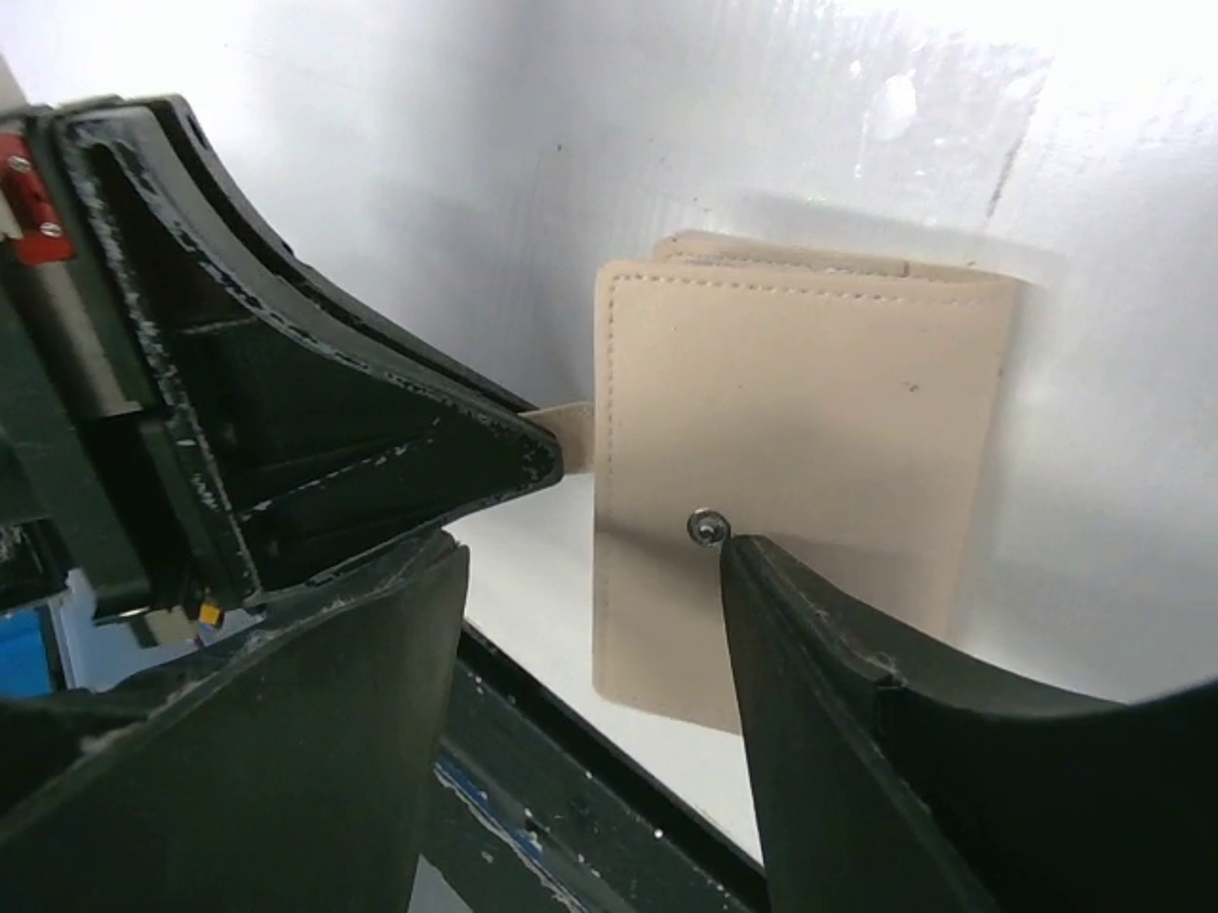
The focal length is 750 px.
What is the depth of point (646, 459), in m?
0.158
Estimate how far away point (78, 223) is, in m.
0.119
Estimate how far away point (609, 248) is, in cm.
19.1
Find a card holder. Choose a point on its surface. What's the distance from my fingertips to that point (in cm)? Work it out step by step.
Where the fingertips would meet: at (591, 544), depth ~ 14.9 cm
Card holder: at (802, 394), depth ~ 14.4 cm
Forward = object depth - fingertip depth = 14.4 - 14.9 = -0.5 cm
Right of the fingertips ~ 4.1 cm
Down from the fingertips ~ -2.9 cm
Distance = sqrt(forward**2 + right**2 + down**2) = sqrt((-0.5)**2 + 4.1**2 + (-2.9)**2) = 5.0 cm
